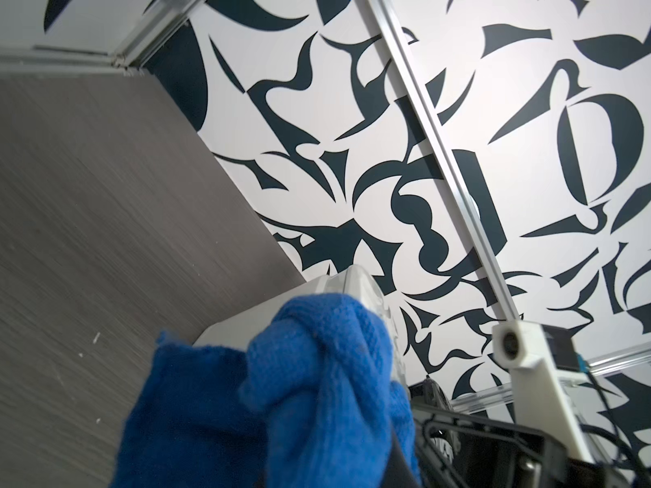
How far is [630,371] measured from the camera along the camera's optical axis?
2.419 ft

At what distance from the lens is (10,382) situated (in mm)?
211

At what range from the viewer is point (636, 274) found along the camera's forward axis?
64.3 centimetres

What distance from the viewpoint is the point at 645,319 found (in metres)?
0.704

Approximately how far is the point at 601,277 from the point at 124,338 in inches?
37.63

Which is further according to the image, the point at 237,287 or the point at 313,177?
the point at 313,177

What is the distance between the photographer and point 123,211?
0.345 m

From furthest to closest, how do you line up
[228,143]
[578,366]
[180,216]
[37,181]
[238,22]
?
[228,143] > [238,22] > [180,216] > [37,181] > [578,366]

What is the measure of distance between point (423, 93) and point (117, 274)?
1.711 feet

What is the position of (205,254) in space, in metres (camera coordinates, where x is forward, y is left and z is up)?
(0.435, 0.188, -0.015)

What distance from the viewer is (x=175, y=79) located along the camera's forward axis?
1.676ft

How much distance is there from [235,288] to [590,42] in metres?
0.714

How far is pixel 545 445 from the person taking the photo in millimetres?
159

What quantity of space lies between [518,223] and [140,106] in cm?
77.4

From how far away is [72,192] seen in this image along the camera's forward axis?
0.991 ft

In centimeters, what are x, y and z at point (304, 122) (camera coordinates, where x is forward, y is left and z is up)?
(53.7, 4.1, 22.8)

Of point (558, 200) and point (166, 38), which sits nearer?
point (166, 38)

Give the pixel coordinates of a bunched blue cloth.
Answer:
(312,380)
